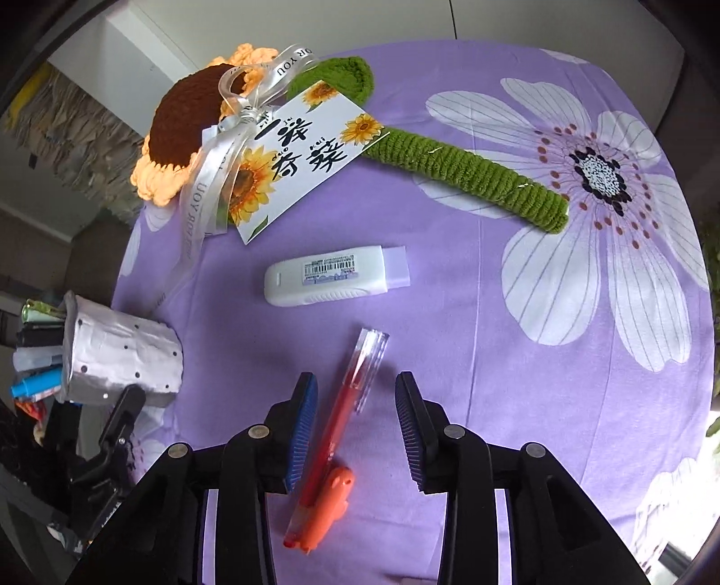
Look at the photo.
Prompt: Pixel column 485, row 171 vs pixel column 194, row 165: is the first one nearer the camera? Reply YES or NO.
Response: YES.

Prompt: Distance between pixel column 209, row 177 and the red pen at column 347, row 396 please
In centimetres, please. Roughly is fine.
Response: Around 15 centimetres, point to point.

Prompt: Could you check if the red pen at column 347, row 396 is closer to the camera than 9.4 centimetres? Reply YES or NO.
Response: NO.

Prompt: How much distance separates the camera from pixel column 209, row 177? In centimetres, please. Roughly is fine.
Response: Approximately 14 centimetres.

